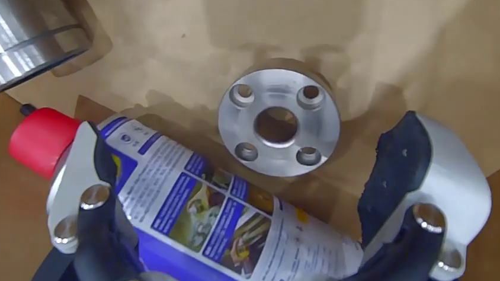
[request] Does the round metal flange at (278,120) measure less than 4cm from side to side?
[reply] nope
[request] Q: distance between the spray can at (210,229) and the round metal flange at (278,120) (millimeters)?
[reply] 61mm
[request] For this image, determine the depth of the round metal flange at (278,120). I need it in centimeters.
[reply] 14.4cm
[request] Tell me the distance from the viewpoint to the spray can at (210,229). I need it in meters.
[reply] 0.128m
